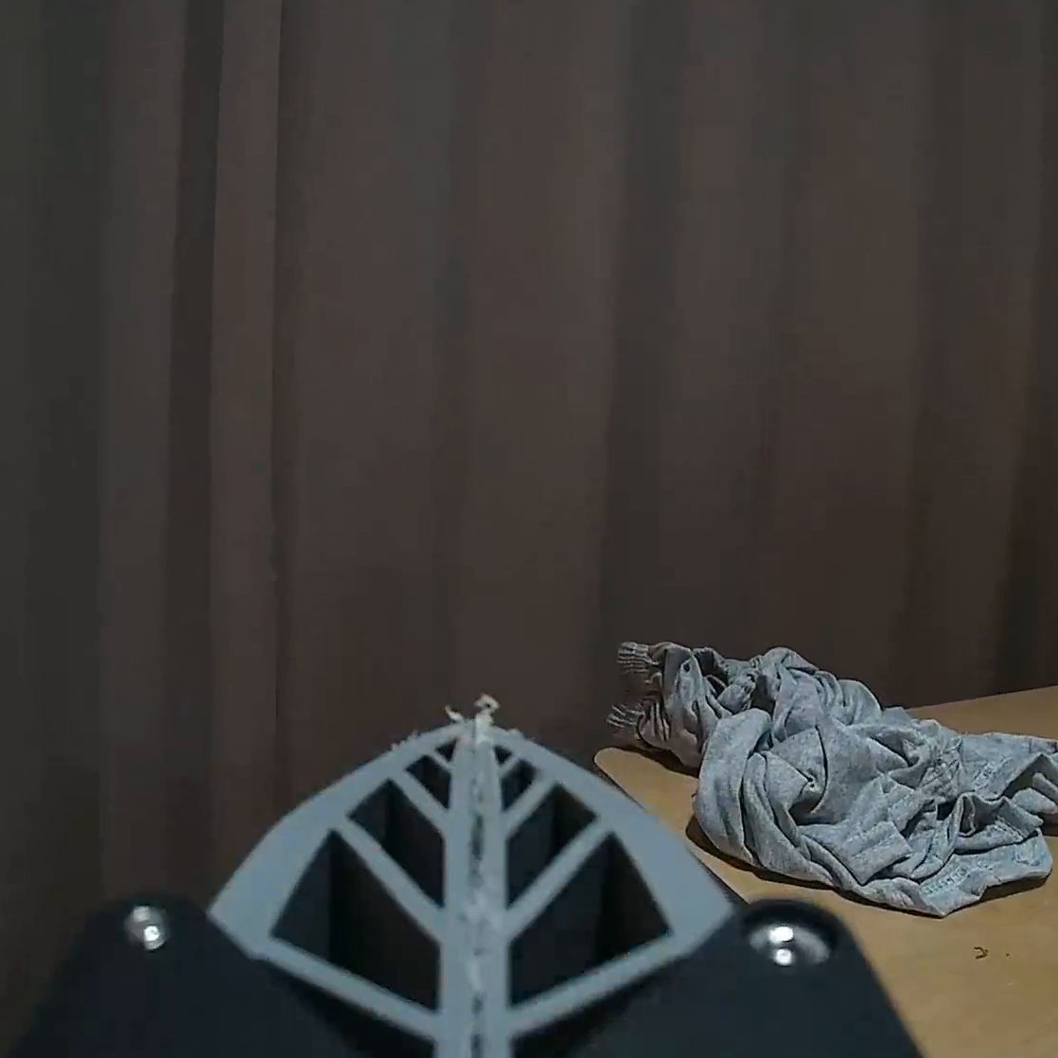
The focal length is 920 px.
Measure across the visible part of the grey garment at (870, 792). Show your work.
Physical size ≈ 22.7 cm
Endpoints: (617, 706), (1050, 853)
Apparent size = √((1050 - 617)² + (853 - 706)²) = 457 px
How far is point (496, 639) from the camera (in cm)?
108.2
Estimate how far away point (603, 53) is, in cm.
102.8
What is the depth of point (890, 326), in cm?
119.0
